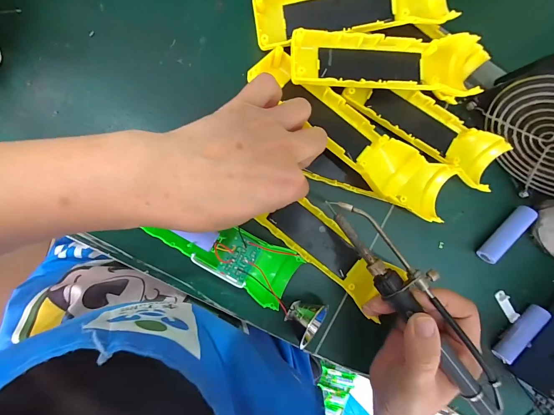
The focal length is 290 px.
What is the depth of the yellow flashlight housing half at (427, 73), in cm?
25.2
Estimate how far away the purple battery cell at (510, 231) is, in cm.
29.1
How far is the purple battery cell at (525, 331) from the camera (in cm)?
29.6
